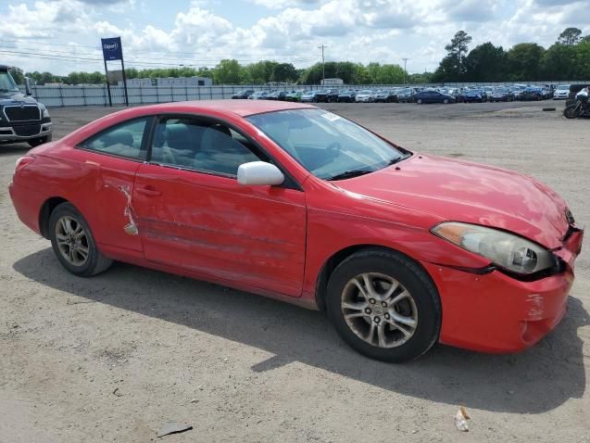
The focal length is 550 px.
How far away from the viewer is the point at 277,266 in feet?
12.1

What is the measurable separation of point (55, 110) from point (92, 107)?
6837 millimetres

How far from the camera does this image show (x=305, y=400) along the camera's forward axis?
121 inches

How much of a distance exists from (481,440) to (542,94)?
62.0 metres

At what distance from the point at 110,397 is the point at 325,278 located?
148cm

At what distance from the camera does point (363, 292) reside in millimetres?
3363

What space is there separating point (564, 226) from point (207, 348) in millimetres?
2486

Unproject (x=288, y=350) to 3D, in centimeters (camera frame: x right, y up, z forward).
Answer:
(-4, -86, 363)

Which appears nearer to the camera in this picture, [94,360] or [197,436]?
[197,436]

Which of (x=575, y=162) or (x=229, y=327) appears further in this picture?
(x=575, y=162)

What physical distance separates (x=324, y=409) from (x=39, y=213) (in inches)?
136

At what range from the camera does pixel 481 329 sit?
3.06m

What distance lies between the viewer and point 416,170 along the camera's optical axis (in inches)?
157

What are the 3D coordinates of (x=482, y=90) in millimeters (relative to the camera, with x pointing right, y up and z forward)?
(19347, 13553, 56390)

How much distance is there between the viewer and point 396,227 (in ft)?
10.4

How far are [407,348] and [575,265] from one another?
252 cm

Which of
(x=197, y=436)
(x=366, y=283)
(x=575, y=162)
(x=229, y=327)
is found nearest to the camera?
(x=197, y=436)

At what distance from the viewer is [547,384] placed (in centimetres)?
316

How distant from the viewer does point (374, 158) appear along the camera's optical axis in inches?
168

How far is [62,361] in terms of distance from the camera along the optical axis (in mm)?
3564

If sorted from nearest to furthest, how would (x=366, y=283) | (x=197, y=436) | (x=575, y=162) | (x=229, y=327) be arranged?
(x=197, y=436), (x=366, y=283), (x=229, y=327), (x=575, y=162)

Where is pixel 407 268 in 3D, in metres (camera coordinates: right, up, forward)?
(0.65, -0.27, 3.16)

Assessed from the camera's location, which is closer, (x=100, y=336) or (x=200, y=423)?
(x=200, y=423)
